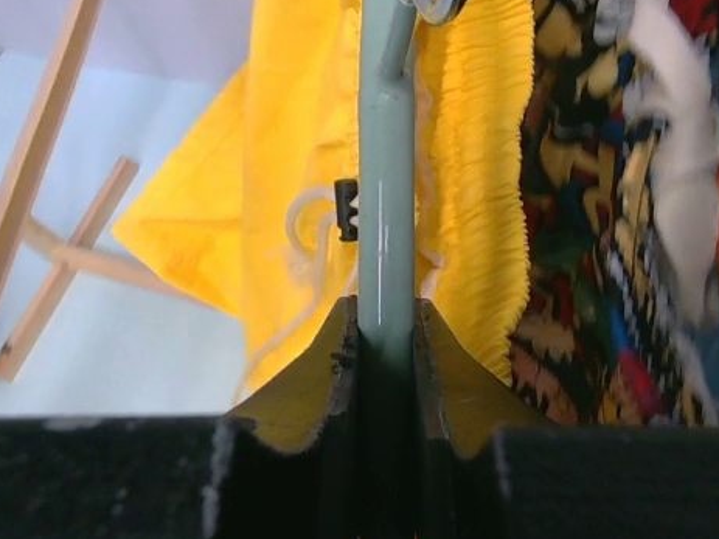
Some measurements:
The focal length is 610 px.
I need to know: is pixel (336,330) over 5 cm from the camera?

yes

Length of the straight line joining pixel (367,368) and pixel (384,255) (cm)? Just the number.

2.2

Report the depth value at pixel (666,81). Answer in cm. Just the number.

15.9

Can you estimate how far pixel (449,412) is from pixel (559,267) (cm)? Just the number.

26.0

How far apart, point to point, are pixel (666,81) and pixel (336,330) (cm)? Just the number.

11.6

Give the depth of pixel (384,255) relative to the camera. Answer in cm. Just the number.

12.1

